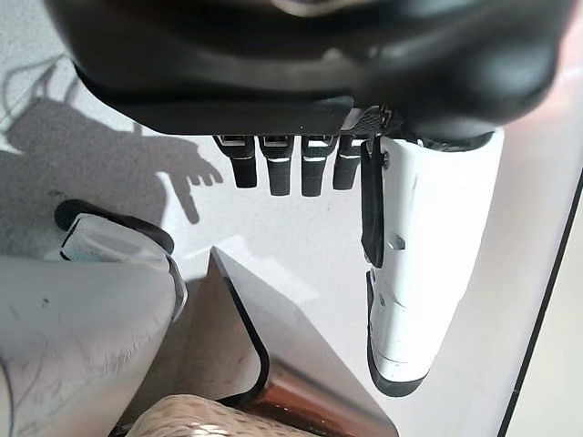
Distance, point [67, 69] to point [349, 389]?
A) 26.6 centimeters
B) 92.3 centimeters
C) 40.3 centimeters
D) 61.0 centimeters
D
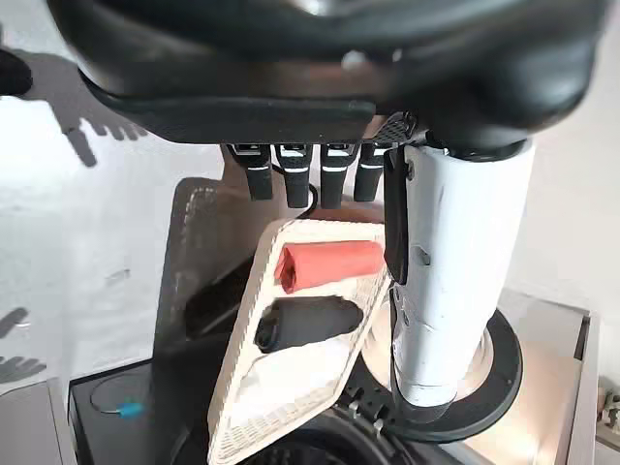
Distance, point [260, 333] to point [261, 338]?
0.7 centimeters
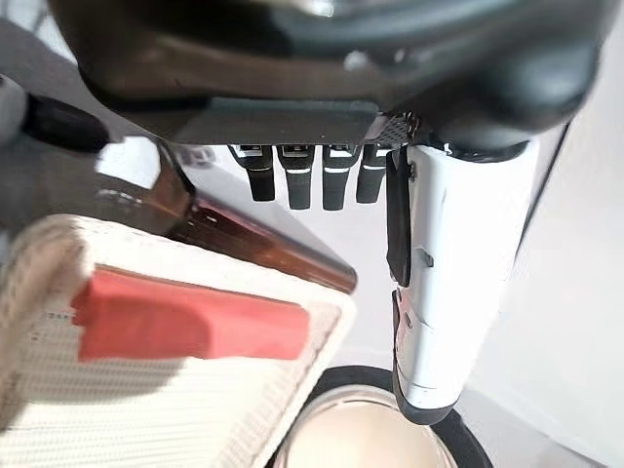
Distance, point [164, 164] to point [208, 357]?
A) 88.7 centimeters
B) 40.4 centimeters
B
